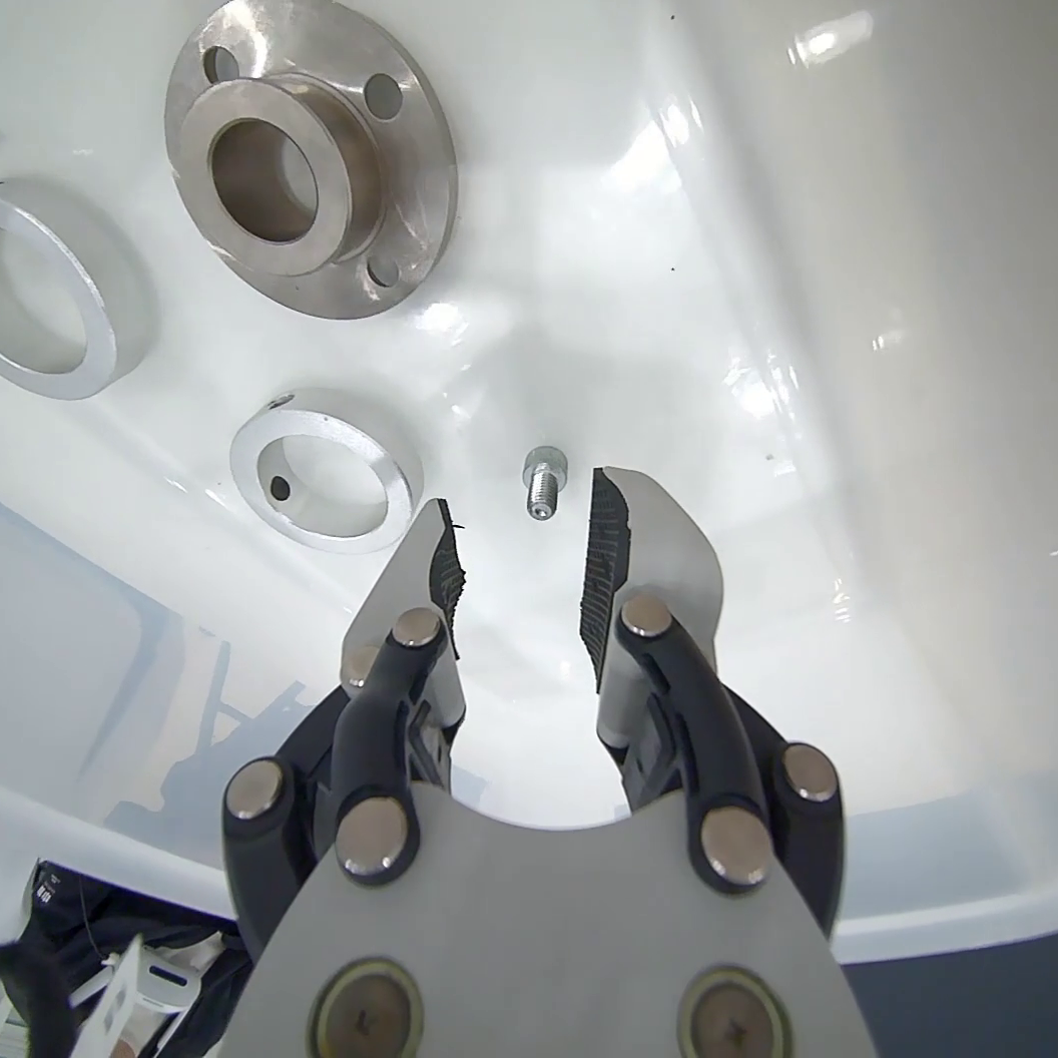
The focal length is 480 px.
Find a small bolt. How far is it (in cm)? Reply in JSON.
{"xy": [539, 480], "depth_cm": 13.5}
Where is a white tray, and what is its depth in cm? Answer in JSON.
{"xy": [944, 401], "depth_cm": 11.9}
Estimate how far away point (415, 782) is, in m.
0.07
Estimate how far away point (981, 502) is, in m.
0.14
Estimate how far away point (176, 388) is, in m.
0.13
